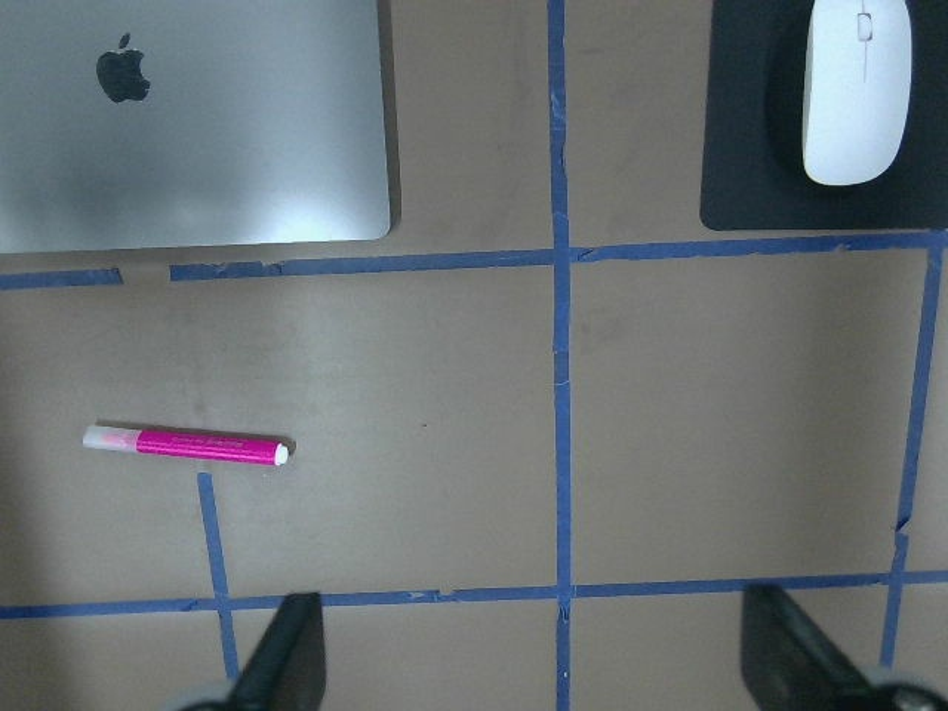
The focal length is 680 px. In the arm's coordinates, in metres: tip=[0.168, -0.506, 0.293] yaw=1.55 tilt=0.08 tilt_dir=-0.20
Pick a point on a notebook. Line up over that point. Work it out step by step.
Notebook: pixel (191, 134)
Where the gripper would land: (503, 365)
Gap right in the picture ~ -0.186 m
Gap up in the picture ~ 0.147 m
Picture right, in the arm's axes = (cos(yaw), sin(yaw)) = (cos(1.55), sin(1.55)) = (0.021, 1.000)
Picture up, in the arm's axes = (-sin(yaw), cos(yaw)) = (-1.000, 0.021)
Move = gap right * picture right + gap up * picture up = -0.186 * (0.021, 1.000) + 0.147 * (-1.000, 0.021) = (-0.151, -0.183) m
New position = tip + move = (0.168, -0.506) + (-0.151, -0.183) = (0.017, -0.689) m
Length of the move = sqrt((-0.151)**2 + (-0.183)**2) = 0.237 m
Lined up before the move (within 0.02 m)? 0.237 >= 0.02, so no
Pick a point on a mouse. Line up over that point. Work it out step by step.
Mouse: pixel (856, 88)
Where the gripper would land: (503, 365)
Gap right in the picture ~ 0.202 m
Gap up in the picture ~ 0.164 m
Picture right, in the arm's axes = (cos(yaw), sin(yaw)) = (cos(1.55), sin(1.55)) = (0.021, 1.000)
Picture up, in the arm's axes = (-sin(yaw), cos(yaw)) = (-1.000, 0.021)
Move = gap right * picture right + gap up * picture up = 0.202 * (0.021, 1.000) + 0.164 * (-1.000, 0.021) = (-0.160, 0.205) m
New position = tip + move = (0.168, -0.506) + (-0.160, 0.205) = (0.008, -0.301) m
Length of the move = sqrt((-0.160)**2 + 0.205**2) = 0.260 m
Lined up before the move (within 0.02 m)? 0.260 >= 0.02, so no
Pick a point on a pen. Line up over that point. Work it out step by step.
Pen: pixel (188, 445)
Where the gripper would land: (503, 365)
Gap right in the picture ~ -0.209 m
Gap up in the picture ~ -0.049 m
Picture right, in the arm's axes = (cos(yaw), sin(yaw)) = (cos(1.55), sin(1.55)) = (0.021, 1.000)
Picture up, in the arm's axes = (-sin(yaw), cos(yaw)) = (-1.000, 0.021)
Move = gap right * picture right + gap up * picture up = -0.209 * (0.021, 1.000) + (-0.049) * (-1.000, 0.021) = (0.045, -0.210) m
New position = tip + move = (0.168, -0.506) + (0.045, -0.210) = (0.213, -0.716) m
Length of the move = sqrt(0.045**2 + (-0.210)**2) = 0.215 m
Lined up before the move (within 0.02 m)? 0.215 >= 0.02, so no
